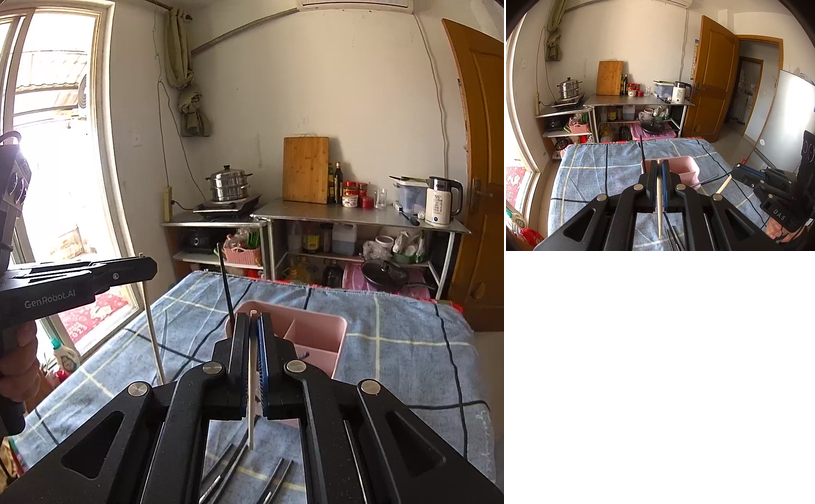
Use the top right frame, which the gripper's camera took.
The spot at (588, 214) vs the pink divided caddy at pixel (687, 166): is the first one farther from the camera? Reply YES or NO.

NO

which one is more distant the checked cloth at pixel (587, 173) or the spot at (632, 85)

spot at (632, 85)

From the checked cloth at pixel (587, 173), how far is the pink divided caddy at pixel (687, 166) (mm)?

364

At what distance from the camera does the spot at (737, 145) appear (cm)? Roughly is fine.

208

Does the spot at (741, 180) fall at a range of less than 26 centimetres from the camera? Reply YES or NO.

YES

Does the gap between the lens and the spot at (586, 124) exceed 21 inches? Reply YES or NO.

YES

